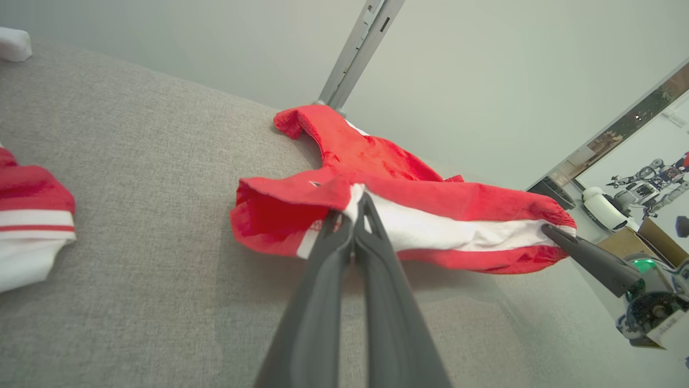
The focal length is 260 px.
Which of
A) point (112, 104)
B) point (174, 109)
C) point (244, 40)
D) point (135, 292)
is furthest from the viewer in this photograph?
point (244, 40)

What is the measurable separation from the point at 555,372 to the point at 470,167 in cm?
84.7

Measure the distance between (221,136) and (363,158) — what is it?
16.8cm

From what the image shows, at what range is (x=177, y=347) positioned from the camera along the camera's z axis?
13.5 centimetres

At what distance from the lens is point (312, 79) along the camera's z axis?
2.260 feet

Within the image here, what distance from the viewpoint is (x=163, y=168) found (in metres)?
0.200

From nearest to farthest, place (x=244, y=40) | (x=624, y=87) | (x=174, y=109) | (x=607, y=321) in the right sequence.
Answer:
(x=174, y=109) → (x=607, y=321) → (x=244, y=40) → (x=624, y=87)

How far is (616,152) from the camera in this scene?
3263 mm

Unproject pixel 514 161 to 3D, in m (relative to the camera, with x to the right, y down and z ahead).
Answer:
(0.690, -0.100, 1.048)

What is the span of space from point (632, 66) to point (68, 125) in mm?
1357

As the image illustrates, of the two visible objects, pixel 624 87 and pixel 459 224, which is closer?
pixel 459 224

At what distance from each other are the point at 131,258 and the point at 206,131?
0.139 meters

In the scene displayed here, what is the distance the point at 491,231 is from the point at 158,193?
0.275m

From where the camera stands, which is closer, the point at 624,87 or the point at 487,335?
the point at 487,335

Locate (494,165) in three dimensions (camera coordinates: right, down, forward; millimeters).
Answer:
(605, -85, 1049)

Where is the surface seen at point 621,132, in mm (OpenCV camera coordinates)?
(3804, -739, 3408)

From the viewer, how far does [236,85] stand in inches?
25.75

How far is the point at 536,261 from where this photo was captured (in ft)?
0.850

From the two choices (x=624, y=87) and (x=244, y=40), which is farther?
(x=624, y=87)

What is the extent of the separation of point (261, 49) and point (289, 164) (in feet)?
1.523

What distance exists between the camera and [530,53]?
0.737 m

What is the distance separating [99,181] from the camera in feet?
0.557

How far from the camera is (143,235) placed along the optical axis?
6.37 inches
